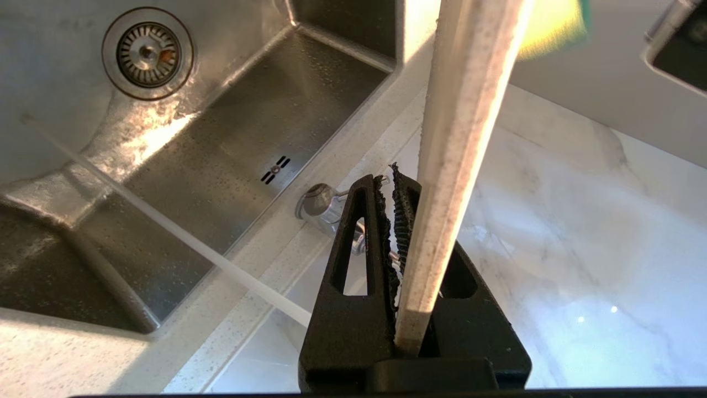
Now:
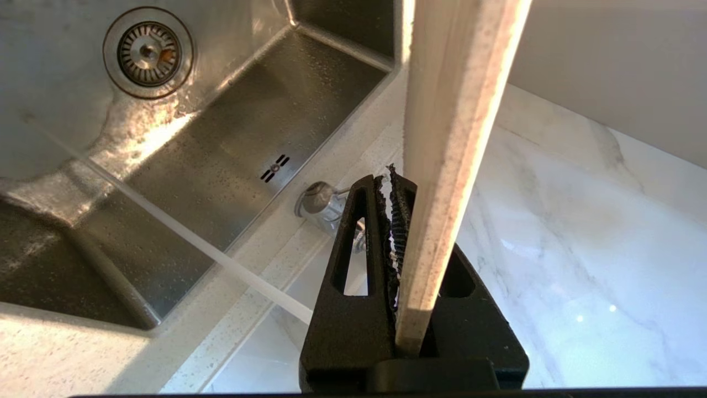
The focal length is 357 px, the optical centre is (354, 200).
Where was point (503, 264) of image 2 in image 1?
[505, 266]
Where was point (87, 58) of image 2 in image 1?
[86, 59]
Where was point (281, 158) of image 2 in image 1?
[282, 159]
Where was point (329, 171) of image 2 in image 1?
[330, 173]
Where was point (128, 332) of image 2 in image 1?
[127, 336]
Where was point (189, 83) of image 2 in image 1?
[189, 84]
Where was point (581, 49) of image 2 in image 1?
[584, 49]
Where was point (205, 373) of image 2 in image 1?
[205, 377]
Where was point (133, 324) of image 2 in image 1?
[132, 328]
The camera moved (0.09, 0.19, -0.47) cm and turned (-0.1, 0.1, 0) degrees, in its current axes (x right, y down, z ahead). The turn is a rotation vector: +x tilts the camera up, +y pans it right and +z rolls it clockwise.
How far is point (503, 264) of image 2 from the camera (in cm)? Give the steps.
Match in image 1: (505, 266)
Lens distortion: small
Corrected for the turn = (505, 266) rotated by (0.1, -0.1, 0) degrees = (504, 265)
Parallax in x = 504 - 503 = 1 px, too small to triangulate
Estimated depth: about 60.1 cm
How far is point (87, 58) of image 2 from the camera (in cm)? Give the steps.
Match in image 1: (86, 59)
Lens distortion: small
Corrected for the turn = (86, 59) rotated by (0.1, -0.1, 0) degrees = (85, 58)
Parallax in x = 85 - 87 = -2 px, too small to triangulate
Estimated depth: about 41.5 cm
